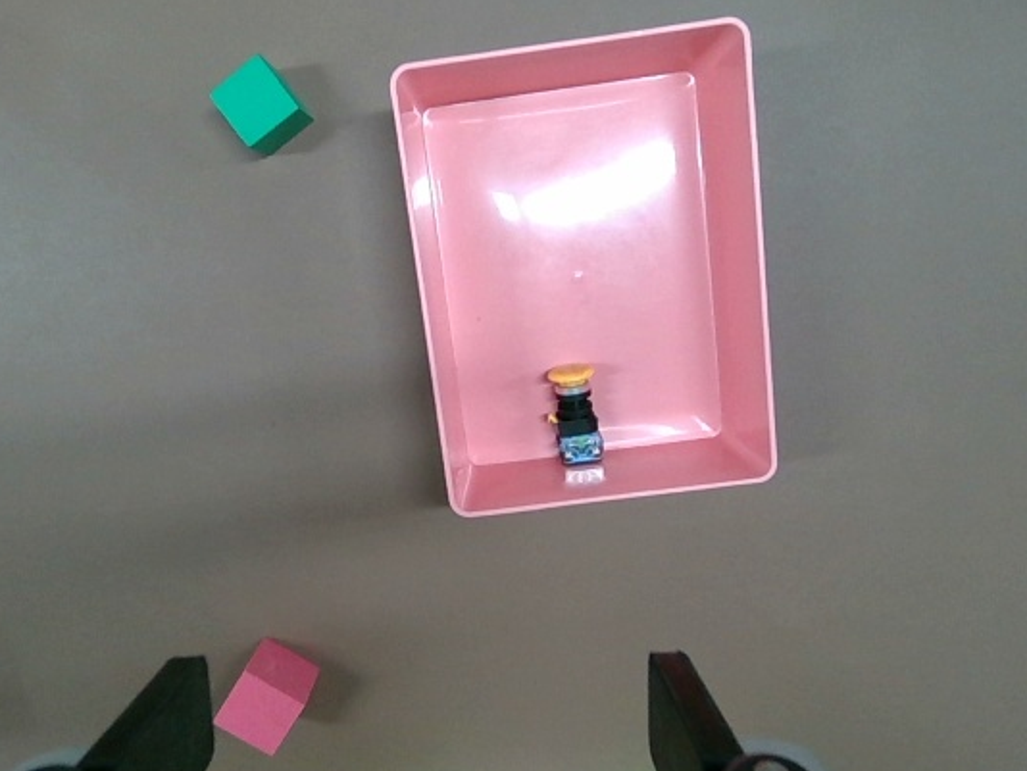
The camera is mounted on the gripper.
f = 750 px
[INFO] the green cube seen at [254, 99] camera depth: 21.7 in
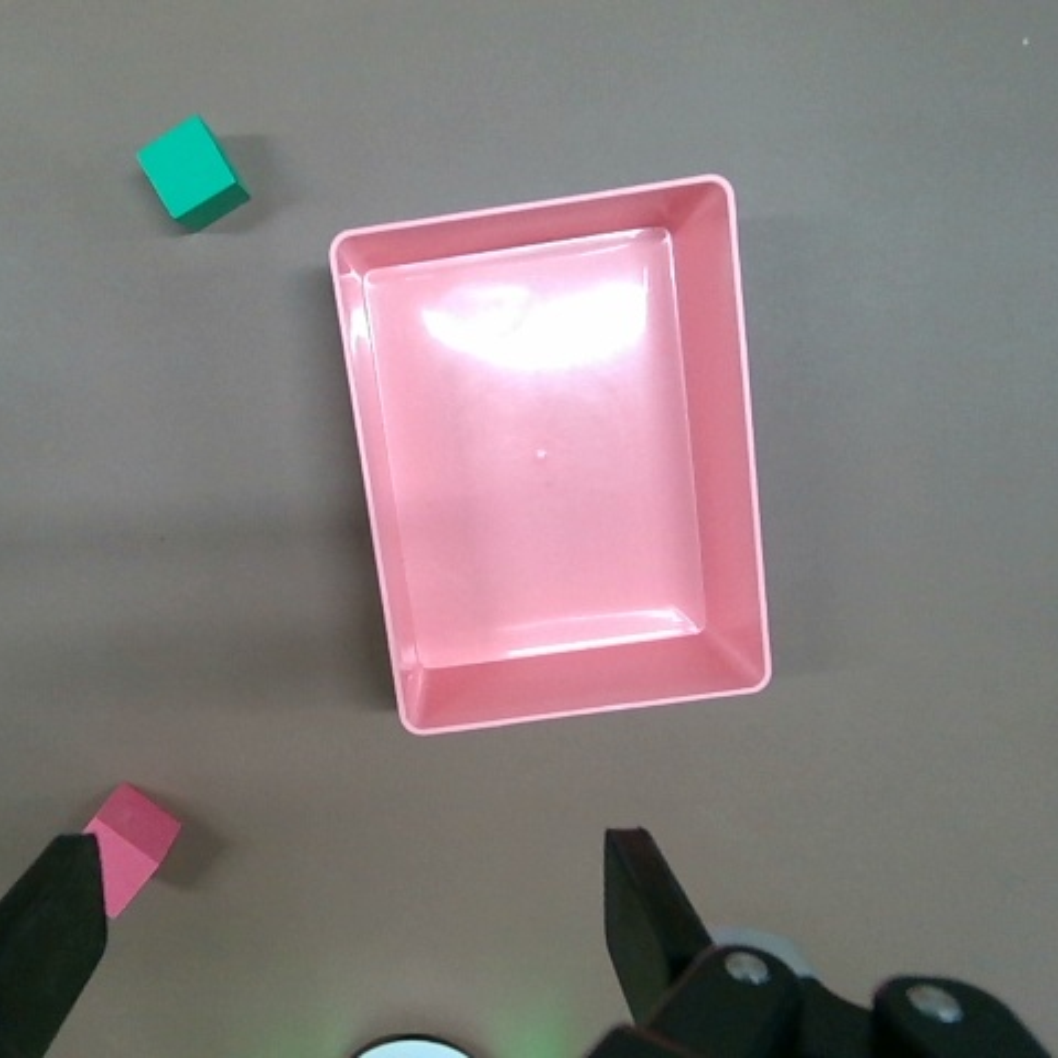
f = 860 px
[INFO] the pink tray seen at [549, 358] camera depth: 24.1 in
